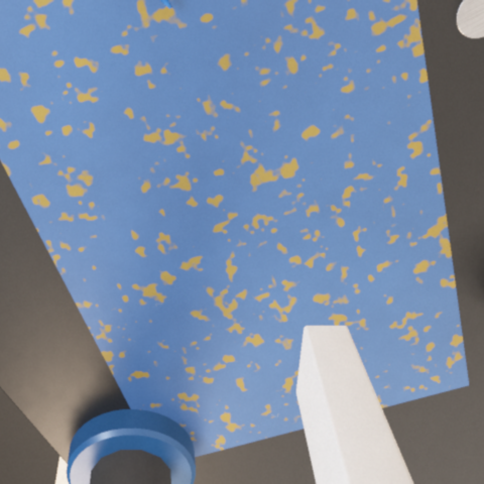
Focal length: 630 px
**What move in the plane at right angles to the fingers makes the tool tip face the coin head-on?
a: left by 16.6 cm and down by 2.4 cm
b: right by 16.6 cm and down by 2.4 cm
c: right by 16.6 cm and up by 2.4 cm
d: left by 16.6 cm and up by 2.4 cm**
c: right by 16.6 cm and up by 2.4 cm

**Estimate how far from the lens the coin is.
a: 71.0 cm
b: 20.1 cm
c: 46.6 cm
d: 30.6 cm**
d: 30.6 cm

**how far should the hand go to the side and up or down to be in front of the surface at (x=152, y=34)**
Right by 0.7 cm and up by 1.7 cm

